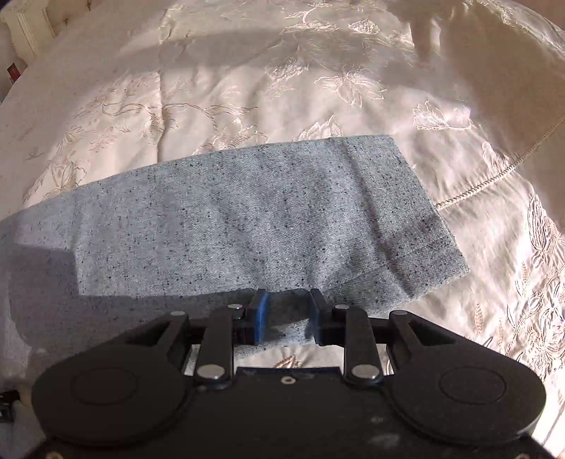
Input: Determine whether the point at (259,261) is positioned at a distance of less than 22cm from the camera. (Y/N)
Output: Y
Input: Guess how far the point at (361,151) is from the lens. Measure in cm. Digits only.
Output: 19
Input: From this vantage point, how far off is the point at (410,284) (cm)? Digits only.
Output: 14
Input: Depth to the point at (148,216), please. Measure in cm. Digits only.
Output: 17
